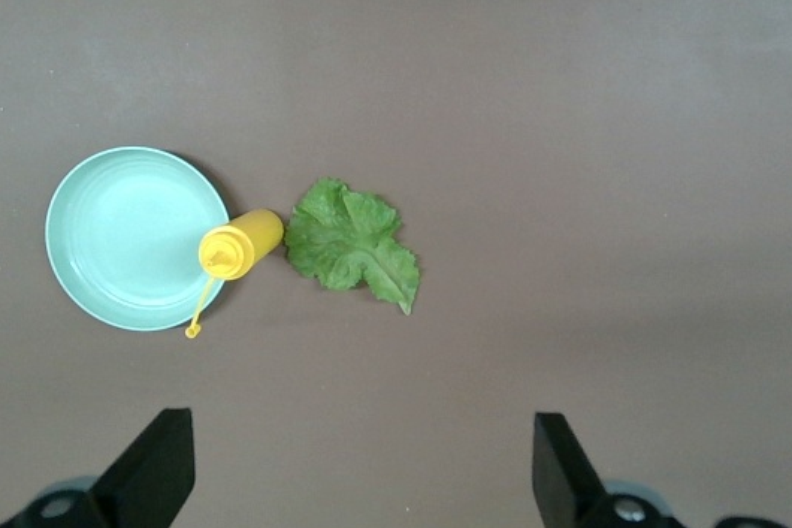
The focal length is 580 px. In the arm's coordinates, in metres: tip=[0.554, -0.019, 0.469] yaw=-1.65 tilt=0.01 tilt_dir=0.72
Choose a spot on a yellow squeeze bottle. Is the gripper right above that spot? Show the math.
Yellow squeeze bottle: at (232, 249)
Spot straight below the gripper: (397, 225)
Offset right in the image ≈ -0.135 m
Offset up in the image ≈ -0.001 m
Image right, in the arm's axes = (cos(yaw), sin(yaw)) = (cos(-1.65), sin(-1.65)) = (-0.079, -0.997)
Image up, in the arm's axes = (-sin(yaw), cos(yaw)) = (0.997, -0.079)
Move = offset right · image right + offset up · image up = -0.135 · (-0.079, -0.997) + (-0.001) · (0.997, -0.079) = (0.010, 0.135) m
Goal = tip + move = (0.554, -0.019) + (0.010, 0.135) = (0.564, 0.116) m
Length of the move = √(0.010² + 0.135²) = 0.135 m
Lined up (within 0.02 m)? 0.135 ≥ 0.02, so no
